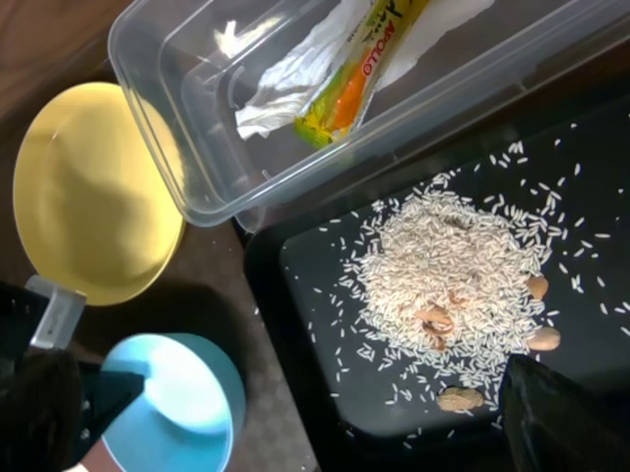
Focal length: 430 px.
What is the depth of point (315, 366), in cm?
31.0
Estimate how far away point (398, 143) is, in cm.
26.8
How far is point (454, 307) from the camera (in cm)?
27.1
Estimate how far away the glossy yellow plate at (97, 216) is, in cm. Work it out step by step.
Actual size ≈ 18.1 cm
Edge pixels: (45, 109), (133, 297)
Apparent size = √((133 - 45)² + (297 - 109)²) = 208 px
Distance = focal length · actual size / apparent size = 430 · 18.1 / 208 = 37.4 cm
